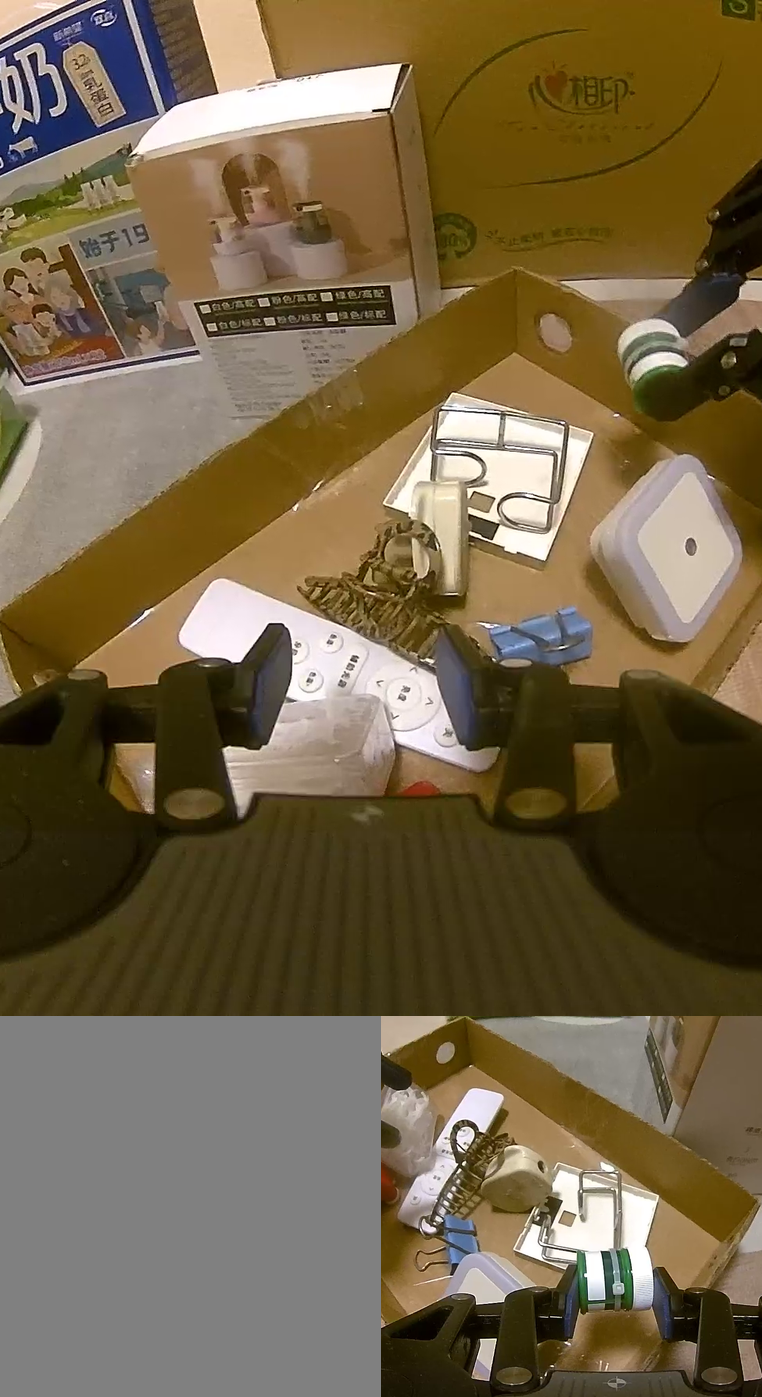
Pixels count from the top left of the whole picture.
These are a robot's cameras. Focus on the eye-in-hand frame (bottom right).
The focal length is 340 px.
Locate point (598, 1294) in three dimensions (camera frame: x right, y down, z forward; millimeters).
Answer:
(9, 33, 128)

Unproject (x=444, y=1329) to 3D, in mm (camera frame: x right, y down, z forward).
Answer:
(-30, 29, 75)

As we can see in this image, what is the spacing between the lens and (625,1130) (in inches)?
10.25

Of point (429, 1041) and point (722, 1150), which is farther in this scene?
point (429, 1041)

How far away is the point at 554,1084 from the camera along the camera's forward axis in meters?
0.285

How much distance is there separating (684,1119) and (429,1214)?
0.647 feet

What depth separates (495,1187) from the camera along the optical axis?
244 mm

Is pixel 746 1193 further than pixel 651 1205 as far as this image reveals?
No

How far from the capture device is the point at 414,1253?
244 mm

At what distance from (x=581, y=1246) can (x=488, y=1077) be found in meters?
0.216

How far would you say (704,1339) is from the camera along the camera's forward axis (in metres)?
0.069

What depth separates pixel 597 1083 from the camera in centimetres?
36.3

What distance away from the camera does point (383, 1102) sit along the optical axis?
0.251 metres

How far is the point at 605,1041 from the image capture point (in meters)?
0.413

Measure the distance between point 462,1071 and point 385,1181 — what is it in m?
0.171

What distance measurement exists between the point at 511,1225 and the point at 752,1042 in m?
0.207

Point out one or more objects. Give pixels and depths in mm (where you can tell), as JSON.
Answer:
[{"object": "white plate", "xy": [594, 1214], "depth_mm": 268}, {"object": "white product box", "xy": [757, 1092], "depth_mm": 194}, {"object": "white remote", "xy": [477, 1111], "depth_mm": 297}, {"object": "blue binder clip", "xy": [459, 1235], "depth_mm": 242}, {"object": "cream plug", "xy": [517, 1183], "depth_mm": 238}, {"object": "clear plastic bag", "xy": [404, 1120]}]

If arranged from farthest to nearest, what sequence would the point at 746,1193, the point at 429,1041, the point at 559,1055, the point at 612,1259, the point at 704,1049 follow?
1. the point at 559,1055
2. the point at 429,1041
3. the point at 746,1193
4. the point at 704,1049
5. the point at 612,1259
